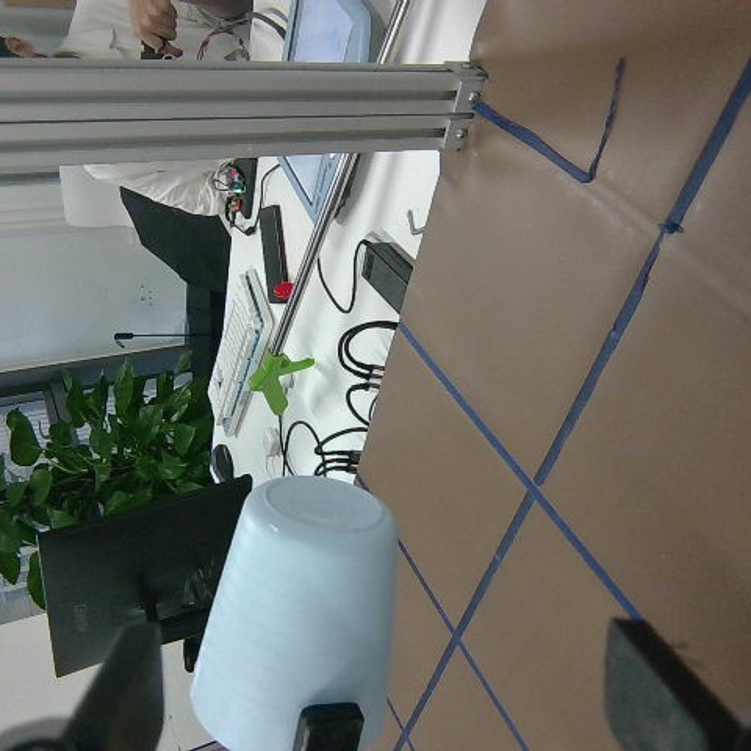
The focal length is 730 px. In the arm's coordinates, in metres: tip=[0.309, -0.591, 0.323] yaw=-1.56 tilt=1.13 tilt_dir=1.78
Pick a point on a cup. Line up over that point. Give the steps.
Cup: pixel (293, 612)
Going straight down, the gripper lands: right of the image
Offset right in the image ~ -0.088 m
Offset up in the image ~ -0.052 m
Image right, in the arm's axes = (cos(yaw), sin(yaw)) = (cos(-1.56), sin(-1.56)) = (0.011, -1.000)
Image up, in the arm's axes = (-sin(yaw), cos(yaw)) = (1.000, 0.011)
Move = offset right * image right + offset up * image up = -0.088 * (0.011, -1.000) + (-0.052) * (1.000, 0.011) = (-0.053, 0.087) m
Target = tip + move = (0.309, -0.591) + (-0.053, 0.087) = (0.256, -0.504) m
Length of the move = sqrt((-0.053)**2 + 0.087**2) = 0.102 m
Lined up before the move (within 0.02 m)? 0.102 >= 0.02, so no
